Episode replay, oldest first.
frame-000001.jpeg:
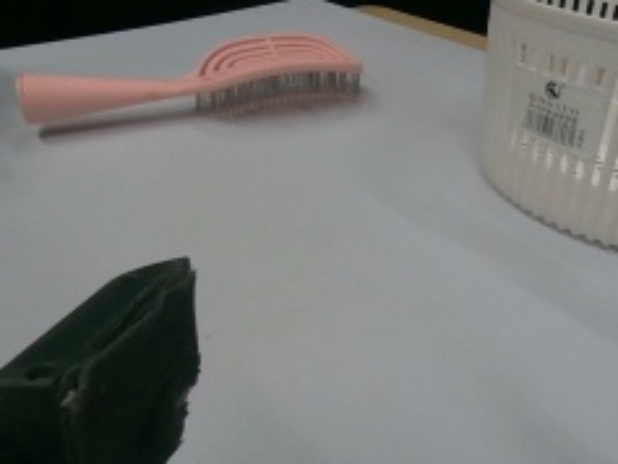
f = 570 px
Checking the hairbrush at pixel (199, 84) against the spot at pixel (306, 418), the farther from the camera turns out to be the hairbrush at pixel (199, 84).
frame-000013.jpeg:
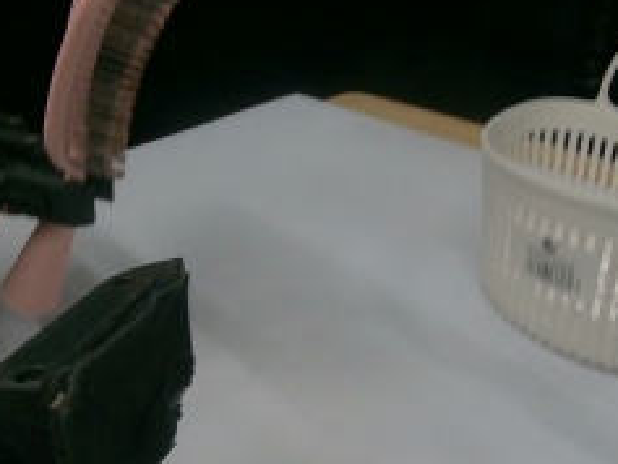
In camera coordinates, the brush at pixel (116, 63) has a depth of 26.0 cm.
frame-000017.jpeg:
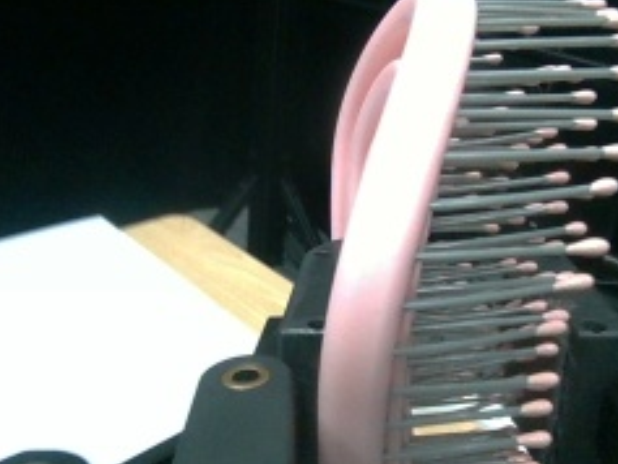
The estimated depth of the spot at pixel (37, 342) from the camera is 43.2 cm.
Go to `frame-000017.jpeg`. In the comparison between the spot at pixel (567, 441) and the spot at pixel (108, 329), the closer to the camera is the spot at pixel (567, 441).
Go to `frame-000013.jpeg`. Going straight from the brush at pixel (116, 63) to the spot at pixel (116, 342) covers 21.5 cm.
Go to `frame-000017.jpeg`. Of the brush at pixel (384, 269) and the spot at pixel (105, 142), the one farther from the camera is the spot at pixel (105, 142).
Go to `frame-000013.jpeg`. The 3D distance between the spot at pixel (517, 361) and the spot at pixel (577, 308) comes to 4.6 cm.
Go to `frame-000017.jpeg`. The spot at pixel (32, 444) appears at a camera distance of 35.1 cm.
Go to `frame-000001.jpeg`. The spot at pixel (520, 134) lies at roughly 26.2 cm from the camera.
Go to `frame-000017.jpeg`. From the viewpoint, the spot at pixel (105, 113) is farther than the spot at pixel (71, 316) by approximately 84.6 cm.
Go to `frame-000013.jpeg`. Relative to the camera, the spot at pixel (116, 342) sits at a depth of 7.2 cm.
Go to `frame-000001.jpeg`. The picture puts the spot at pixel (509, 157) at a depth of 27.5 cm.
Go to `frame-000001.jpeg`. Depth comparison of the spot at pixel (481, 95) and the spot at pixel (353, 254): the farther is the spot at pixel (481, 95).
